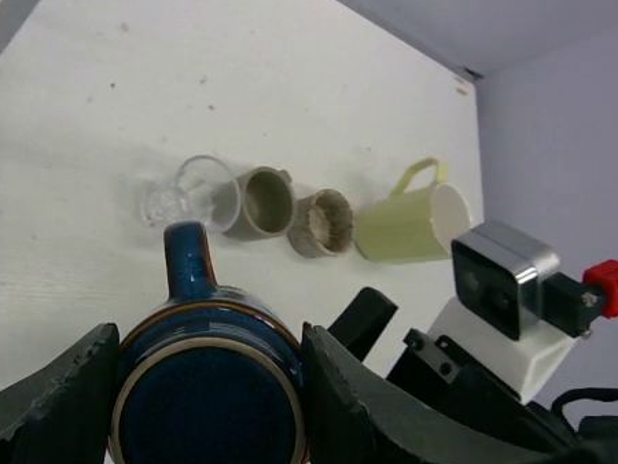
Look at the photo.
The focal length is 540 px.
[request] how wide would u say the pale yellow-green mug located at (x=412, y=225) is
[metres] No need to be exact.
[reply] Just about 0.12 metres.
